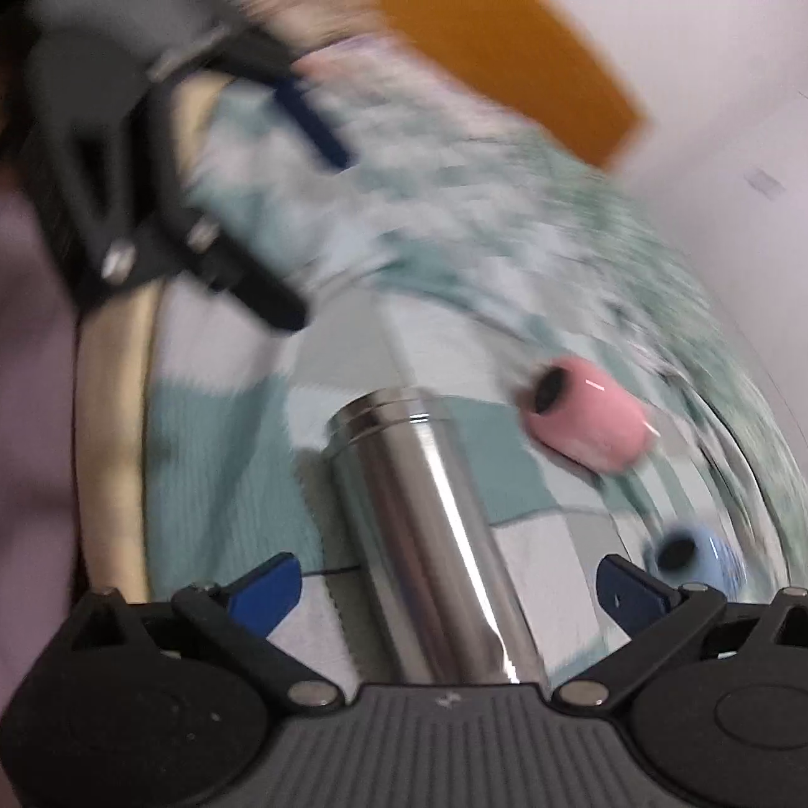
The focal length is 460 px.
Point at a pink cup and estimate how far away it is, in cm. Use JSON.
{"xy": [585, 423], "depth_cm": 37.6}
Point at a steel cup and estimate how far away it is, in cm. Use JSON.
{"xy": [424, 534], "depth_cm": 17.6}
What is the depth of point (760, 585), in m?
0.699
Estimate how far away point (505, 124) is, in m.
1.143
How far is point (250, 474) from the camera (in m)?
0.194
